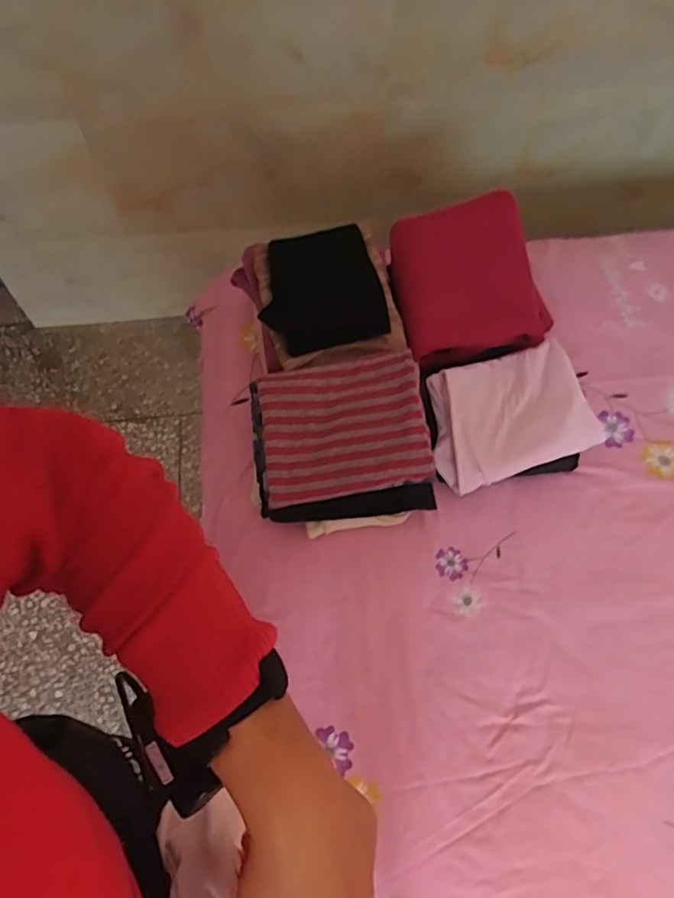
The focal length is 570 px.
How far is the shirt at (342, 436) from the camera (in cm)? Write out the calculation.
Endpoints: (252, 439), (430, 439)
Real size ≈ 23.1 cm
Size in pixels = 430 − 252 = 178 px
Distance = focal length × real size ÷ size in pixels = 570 × 23.1 ÷ 178 = 74.0 cm
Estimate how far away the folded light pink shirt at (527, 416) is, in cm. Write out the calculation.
Endpoints: (435, 468), (593, 411)
Real size ≈ 23.8 cm
Size in pixels = √((593 − 435)² + (468 − 411)²) = 168 px
Distance = focal length × real size ÷ size in pixels = 570 × 23.8 ÷ 168 = 80.8 cm
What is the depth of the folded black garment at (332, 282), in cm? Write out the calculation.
Endpoints: (258, 317), (383, 288)
Real size ≈ 18.5 cm
Size in pixels = √((383 − 258)² + (317 − 288)²) = 128 px
Distance = focal length × real size ÷ size in pixels = 570 × 18.5 ÷ 128 = 82.4 cm
